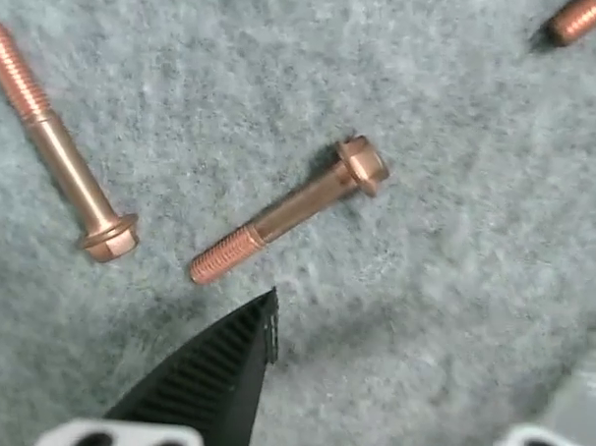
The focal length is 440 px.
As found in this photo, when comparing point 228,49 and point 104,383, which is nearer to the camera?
point 228,49

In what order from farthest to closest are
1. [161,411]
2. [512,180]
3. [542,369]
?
[542,369], [512,180], [161,411]

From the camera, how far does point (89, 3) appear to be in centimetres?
12.4

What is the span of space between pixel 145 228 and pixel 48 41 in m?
0.062

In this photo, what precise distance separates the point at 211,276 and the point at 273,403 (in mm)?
69

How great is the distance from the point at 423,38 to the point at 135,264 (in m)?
0.120

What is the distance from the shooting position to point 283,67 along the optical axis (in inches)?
5.17

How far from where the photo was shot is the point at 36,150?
0.141 metres

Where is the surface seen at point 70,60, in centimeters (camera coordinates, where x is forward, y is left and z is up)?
(13.0, 6.6, 4.7)

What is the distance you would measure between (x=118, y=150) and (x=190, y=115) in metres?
0.026

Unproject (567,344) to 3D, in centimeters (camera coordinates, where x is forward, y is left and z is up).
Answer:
(17.4, -10.6, -4.8)

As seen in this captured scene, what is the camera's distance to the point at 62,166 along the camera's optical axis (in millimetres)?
136

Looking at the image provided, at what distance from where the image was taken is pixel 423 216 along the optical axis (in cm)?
15.2

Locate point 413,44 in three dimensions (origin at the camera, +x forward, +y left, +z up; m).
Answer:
(0.129, -0.034, 0.052)

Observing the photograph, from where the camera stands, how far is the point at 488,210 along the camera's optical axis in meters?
0.151

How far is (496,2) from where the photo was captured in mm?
125

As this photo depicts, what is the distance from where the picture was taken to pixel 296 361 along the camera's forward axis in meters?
0.179

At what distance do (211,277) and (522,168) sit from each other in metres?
0.111

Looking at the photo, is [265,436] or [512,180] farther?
[265,436]

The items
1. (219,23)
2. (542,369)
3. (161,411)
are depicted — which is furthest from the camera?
(542,369)

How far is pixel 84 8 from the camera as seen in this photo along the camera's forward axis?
0.125 metres

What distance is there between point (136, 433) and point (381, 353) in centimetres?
12.2
